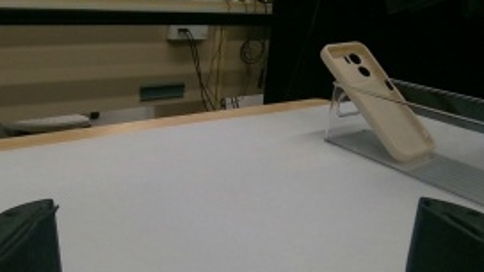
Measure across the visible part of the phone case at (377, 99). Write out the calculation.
Real size ~ 17.1 cm
Opposite edges: (338, 45), (418, 156)
Apparent size = sqrt((418 - 338)**2 + (156 - 45)**2) = 137 px
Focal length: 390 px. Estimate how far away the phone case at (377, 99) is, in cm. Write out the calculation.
Depth = focal length * real size / apparent size = 390 * 17.1 / 137 = 48.7 cm
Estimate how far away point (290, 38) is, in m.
1.458
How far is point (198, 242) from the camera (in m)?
0.280
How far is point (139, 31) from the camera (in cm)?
148.1
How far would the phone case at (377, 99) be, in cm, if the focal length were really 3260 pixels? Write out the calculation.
Depth = focal length * real size / apparent size = 3260 * 17.1 / 137 = 406.9 cm
